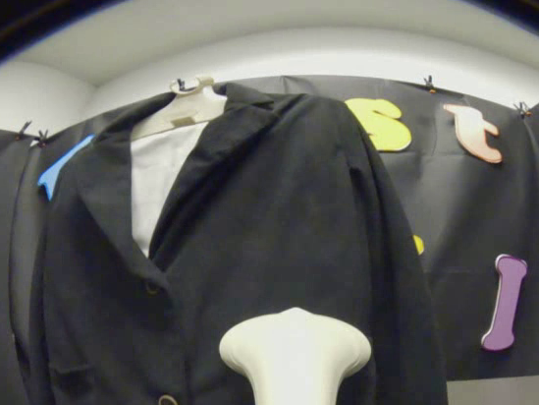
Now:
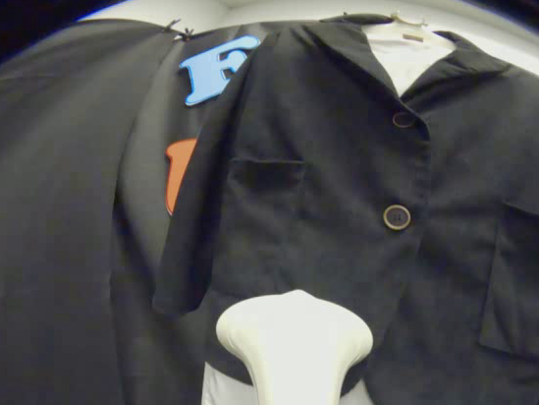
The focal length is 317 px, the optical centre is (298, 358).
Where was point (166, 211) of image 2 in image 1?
hidden
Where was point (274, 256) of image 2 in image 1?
out of view
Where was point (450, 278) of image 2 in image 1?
out of view
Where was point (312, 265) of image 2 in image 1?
out of view
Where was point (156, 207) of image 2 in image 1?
hidden
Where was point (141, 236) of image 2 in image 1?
hidden
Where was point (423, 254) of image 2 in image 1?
out of view
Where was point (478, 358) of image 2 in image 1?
out of view
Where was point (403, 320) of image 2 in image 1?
out of view
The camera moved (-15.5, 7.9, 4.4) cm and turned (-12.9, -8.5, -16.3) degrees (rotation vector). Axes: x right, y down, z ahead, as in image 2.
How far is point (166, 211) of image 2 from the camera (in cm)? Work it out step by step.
In image 1: hidden, so can't triangulate
Depth by eye ≈ 65.7 cm
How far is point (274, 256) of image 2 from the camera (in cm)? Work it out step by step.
In image 1: out of view, so can't triangulate
Depth by eye ≈ 26.7 cm
